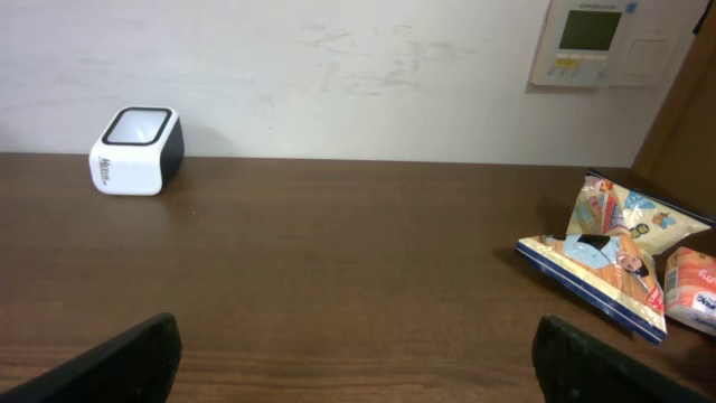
Which is farther away in this picture, the surface at (608, 228) or the surface at (305, 153)? Format: JSON
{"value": "surface at (305, 153)"}
Camera distance of the surface at (524, 384), in inches? Format: JSON
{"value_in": 10.8}
How far from the camera would you say the surface at (52, 93) is, in inches? Format: JSON
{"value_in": 21.9}
What's the distance to the surface at (460, 176) from the camera position, in inches? Format: JSON
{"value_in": 23.5}
Hey, which is nearer the camera, the surface at (547, 223) or the surface at (490, 253)? Format: JSON
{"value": "surface at (490, 253)"}
For the log: distance between the surface at (490, 253) and the surface at (608, 228), in inches? Format: JSON
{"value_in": 4.6}
